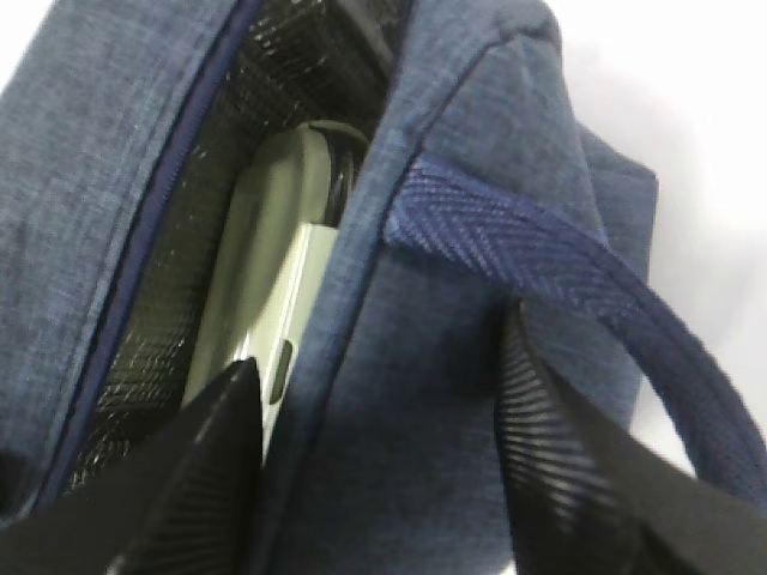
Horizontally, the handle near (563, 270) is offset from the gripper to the right.
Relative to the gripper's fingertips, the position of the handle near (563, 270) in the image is higher.
